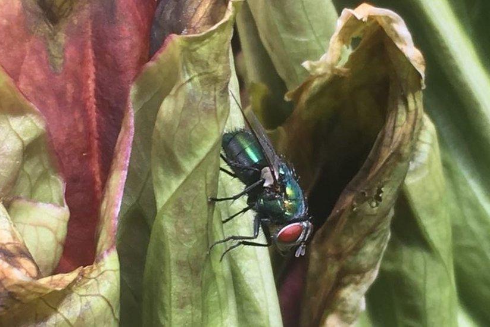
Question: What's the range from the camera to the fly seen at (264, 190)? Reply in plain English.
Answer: The fly seen at (264, 190) sits 6.6 cm from the camera.

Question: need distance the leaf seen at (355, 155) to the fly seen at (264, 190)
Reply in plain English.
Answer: The distance of the leaf seen at (355, 155) from the fly seen at (264, 190) is about 0.6 cm.

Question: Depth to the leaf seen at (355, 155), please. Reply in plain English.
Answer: Measured from the camera, the leaf seen at (355, 155) is 6.6 cm away.

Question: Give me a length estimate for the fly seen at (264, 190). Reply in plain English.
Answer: The overall length of the fly seen at (264, 190) works out to 1.1 cm.

